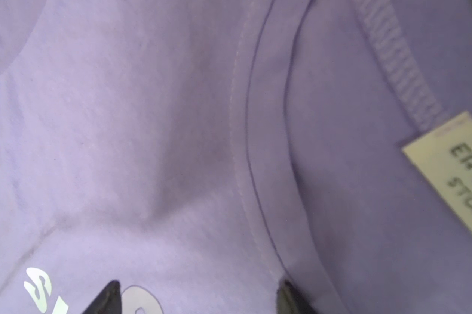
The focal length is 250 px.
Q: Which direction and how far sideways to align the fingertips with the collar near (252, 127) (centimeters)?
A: Right: 2.0 centimeters
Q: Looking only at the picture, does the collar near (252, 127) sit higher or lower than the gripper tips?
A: Higher
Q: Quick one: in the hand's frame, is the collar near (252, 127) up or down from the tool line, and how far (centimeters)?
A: Up: 5.3 centimeters
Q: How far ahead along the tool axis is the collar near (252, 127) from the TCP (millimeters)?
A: ~24 millimeters
